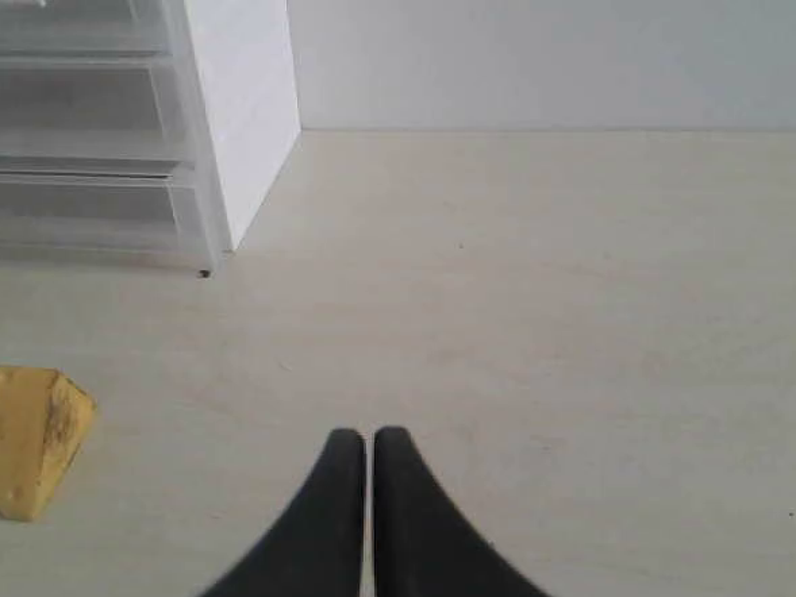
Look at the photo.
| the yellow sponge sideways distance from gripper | 16.1 cm left |
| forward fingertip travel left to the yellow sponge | 17.5 cm |
